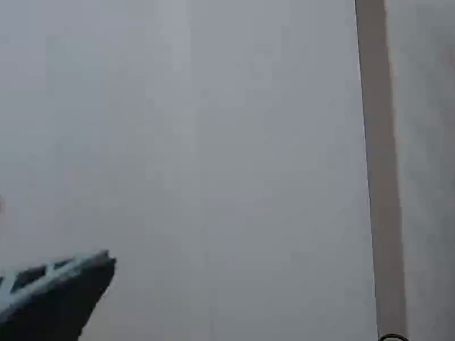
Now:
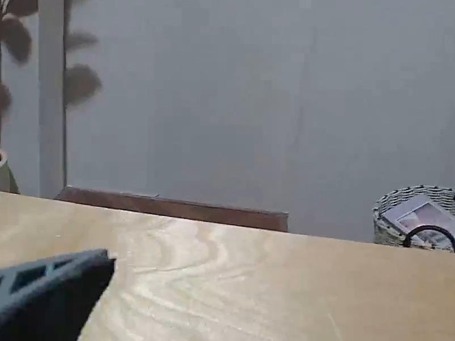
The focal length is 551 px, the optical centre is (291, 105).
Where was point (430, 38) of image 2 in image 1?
[312, 213]
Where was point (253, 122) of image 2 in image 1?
[166, 335]
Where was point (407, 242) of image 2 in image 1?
out of view
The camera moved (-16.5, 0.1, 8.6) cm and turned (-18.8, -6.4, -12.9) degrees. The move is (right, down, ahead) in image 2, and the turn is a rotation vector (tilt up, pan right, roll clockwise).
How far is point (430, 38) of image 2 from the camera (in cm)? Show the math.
In image 1: (312, 213)
Lens distortion: small
Without the rotation = (312, 213) rotated by (18.8, 6.4, 12.9) degrees = (369, 41)
Disparity in x = 369 − 430 = -61 px
Pixels from centre = 369 − 291 = 78 px
Depth = (focal length × move right − pixels from centre × move ahead) ÷ disparity = (551 × (-16.5) − 78 × 8.6) ÷ (-61) = (-9091.5 − 670.8) ÷ (-61) = -9762.3 ÷ (-61) = 160.0 cm
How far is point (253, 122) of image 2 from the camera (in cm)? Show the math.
In image 1: (166, 335)
Lens distortion: too large to triangulate
Depth ≈ 185.8 cm
